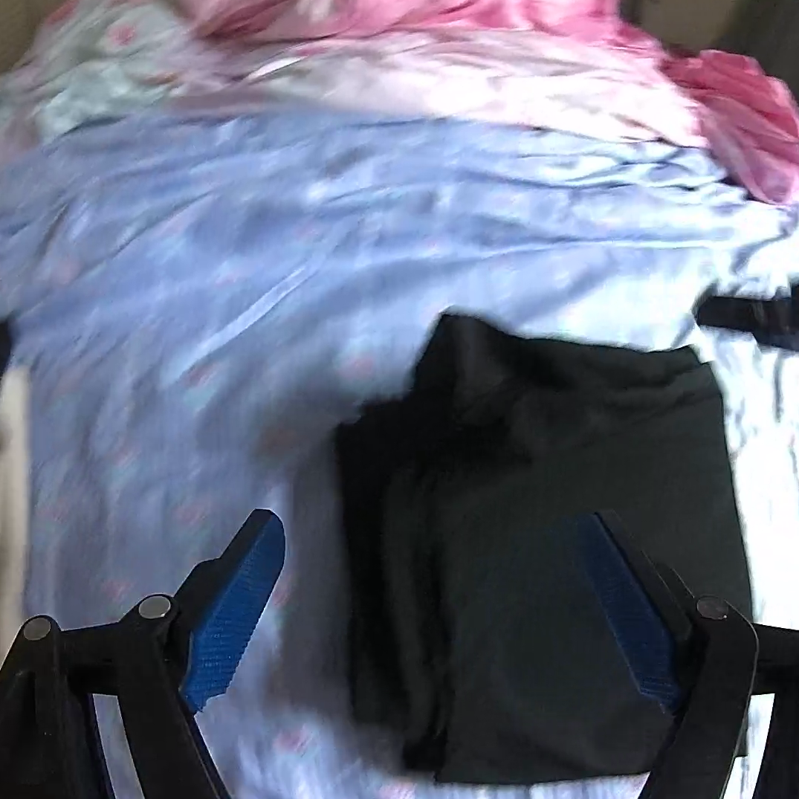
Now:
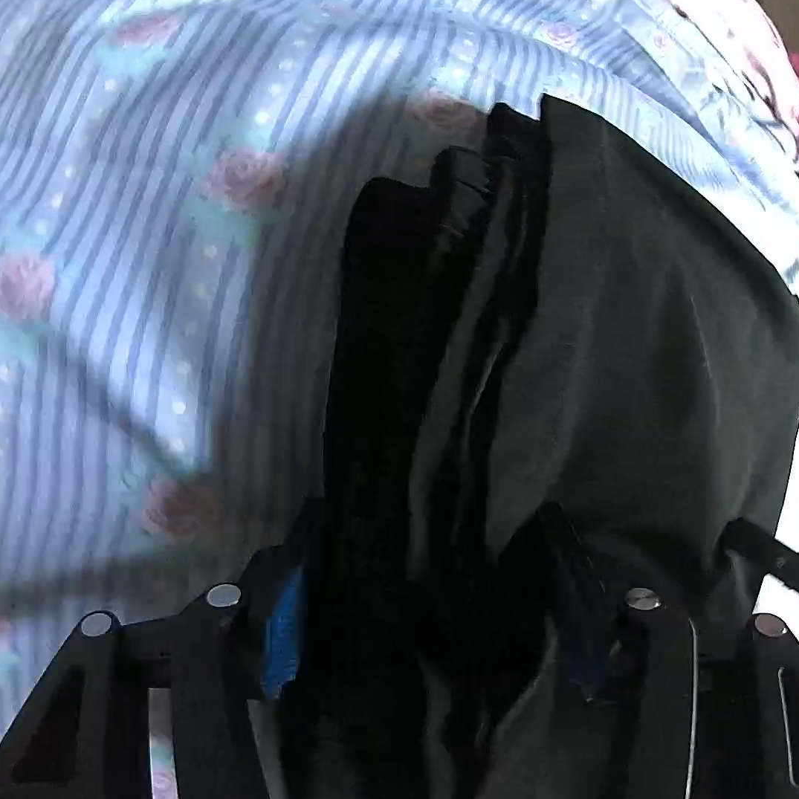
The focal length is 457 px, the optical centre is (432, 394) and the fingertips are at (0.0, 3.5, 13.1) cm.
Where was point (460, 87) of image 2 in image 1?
[367, 347]
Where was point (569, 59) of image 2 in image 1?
[434, 274]
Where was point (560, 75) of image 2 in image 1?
[429, 294]
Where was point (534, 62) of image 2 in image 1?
[409, 296]
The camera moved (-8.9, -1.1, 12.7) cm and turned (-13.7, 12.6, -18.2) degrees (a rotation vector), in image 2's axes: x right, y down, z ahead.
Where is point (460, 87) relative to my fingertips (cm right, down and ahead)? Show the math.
In image 1: (367, 347)
Lens distortion: noticeable, but triangulation still works here
Without the rotation = (367, 347) rotated by (13.7, -12.6, 18.2) degrees = (292, 189)
Disparity in x = 292 − 460 = -168 px
Pixels from centre = 292 − 432 = -140 px
Depth = (focal length × move right − pixels from centre × move ahead) / disparity = (457 × (-8.9) − (-140) × 12.7) / (-168) = (-4067.3 − (-1778)) / (-168) = -2289.3 / (-168) = 13.6 cm
Right of the camera ≈ 1.0 cm
Down from the camera ≈ -11.0 cm
From the fingertips = (right, down, depth) − fingertips = (1.0, -11.0, 13.6) − (0.0, 3.5, 13.1) = (1.0, -14.5, 0.5) cm
Would the fingertips close on that exact spot? no
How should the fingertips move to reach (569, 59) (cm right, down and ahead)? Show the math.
In image 1: (434, 274)
Lens distortion: too large to triangulate
Depth by eye ≈ 16.2 cm
Right of the camera ≈ 6.3 cm
Down from the camera ≈ -15.5 cm
From the fingertips = (right, down, depth) − fingertips = (6.3, -15.5, 16.2) − (0.0, 3.5, 13.1) = (6.3, -19.0, 3.1) cm
Would the fingertips close on that exact spot? no
